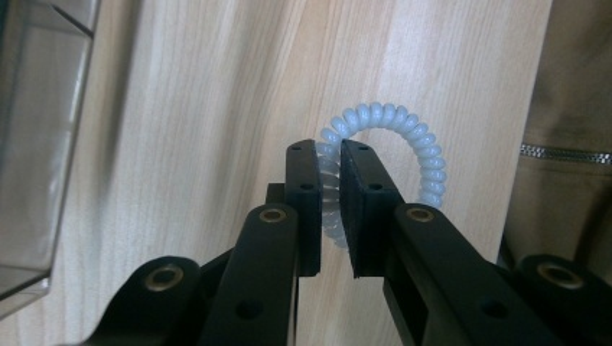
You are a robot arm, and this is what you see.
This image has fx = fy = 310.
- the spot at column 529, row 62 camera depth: 166 millimeters
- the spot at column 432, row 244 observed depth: 65 millimeters
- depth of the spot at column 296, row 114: 163 millimeters
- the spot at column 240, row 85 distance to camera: 161 millimeters
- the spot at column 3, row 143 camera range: 158 millimeters
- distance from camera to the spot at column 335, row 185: 122 millimeters
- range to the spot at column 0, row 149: 158 millimeters
